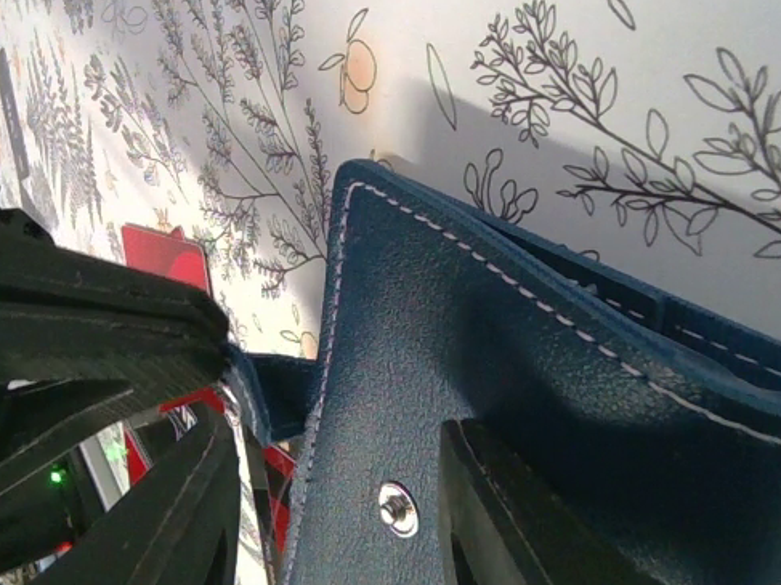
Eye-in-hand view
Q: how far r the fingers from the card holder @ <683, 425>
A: 4.5 cm
